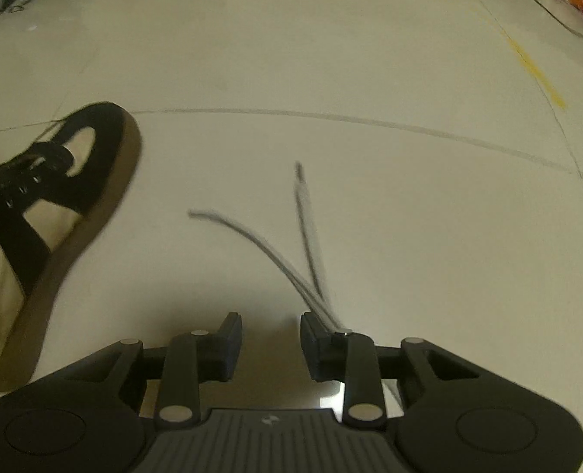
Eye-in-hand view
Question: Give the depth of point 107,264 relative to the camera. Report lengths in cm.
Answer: approx. 20.4 cm

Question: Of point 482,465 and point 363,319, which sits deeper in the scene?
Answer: point 363,319

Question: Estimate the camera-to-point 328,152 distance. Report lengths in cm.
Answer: approx. 24.6 cm

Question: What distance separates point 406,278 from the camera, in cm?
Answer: approx. 21.1 cm

